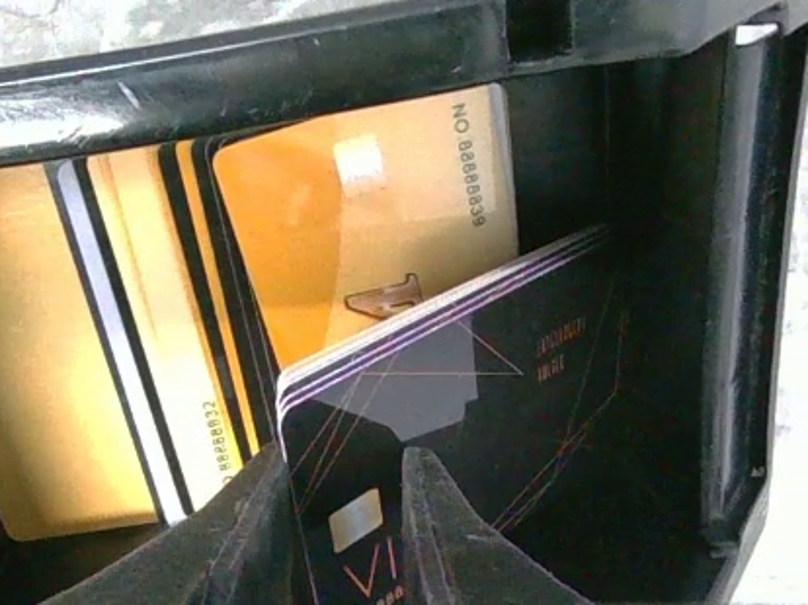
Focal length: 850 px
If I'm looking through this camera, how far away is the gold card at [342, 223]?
about 18.6cm

